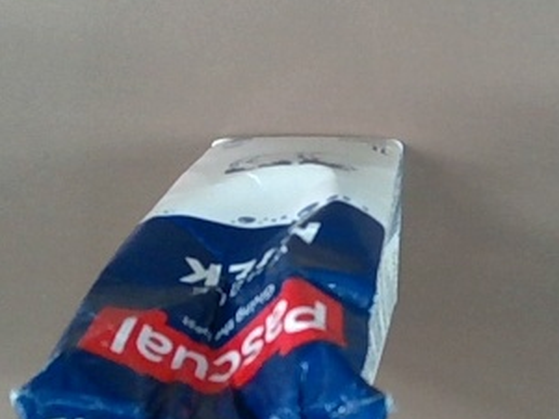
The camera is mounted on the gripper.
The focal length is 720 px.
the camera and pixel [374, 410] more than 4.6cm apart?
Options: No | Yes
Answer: Yes
